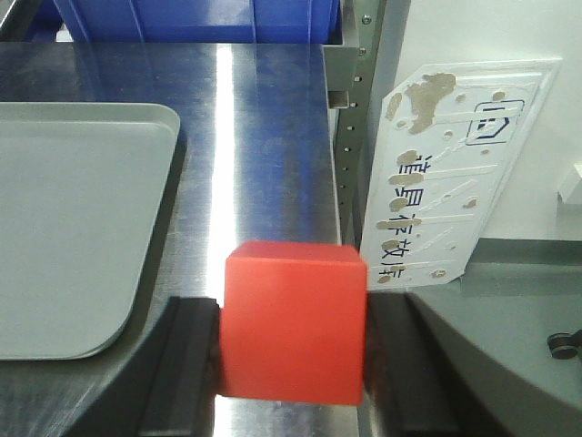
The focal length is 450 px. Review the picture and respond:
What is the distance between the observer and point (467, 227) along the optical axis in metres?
1.073

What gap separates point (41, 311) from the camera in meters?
0.298

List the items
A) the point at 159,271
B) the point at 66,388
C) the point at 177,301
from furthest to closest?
the point at 159,271 > the point at 66,388 > the point at 177,301

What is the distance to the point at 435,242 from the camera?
1100 mm

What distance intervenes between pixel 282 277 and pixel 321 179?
0.283 metres

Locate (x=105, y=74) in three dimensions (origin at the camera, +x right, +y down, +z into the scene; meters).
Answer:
(-0.197, -0.138, 0.488)

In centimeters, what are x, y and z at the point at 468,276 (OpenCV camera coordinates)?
(49.8, 20.5, 125.3)

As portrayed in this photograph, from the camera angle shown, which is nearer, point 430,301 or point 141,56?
point 141,56

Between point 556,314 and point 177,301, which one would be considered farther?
point 556,314

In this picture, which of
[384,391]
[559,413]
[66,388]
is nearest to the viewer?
[559,413]

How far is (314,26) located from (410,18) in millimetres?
268

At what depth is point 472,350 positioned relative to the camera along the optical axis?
0.284 feet

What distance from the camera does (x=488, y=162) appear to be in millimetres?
937

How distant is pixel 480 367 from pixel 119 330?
250mm

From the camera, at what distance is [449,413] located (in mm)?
78

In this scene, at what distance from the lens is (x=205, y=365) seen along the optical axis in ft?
0.296

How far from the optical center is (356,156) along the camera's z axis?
841mm

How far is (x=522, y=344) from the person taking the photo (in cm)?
111.7

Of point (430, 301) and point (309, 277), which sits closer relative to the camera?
point (309, 277)

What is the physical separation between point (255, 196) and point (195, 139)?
9.1 cm

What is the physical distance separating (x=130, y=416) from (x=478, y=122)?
0.899m

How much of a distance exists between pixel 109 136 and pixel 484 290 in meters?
1.106

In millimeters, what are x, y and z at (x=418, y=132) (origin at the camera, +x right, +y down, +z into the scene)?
(248, -134, 863)
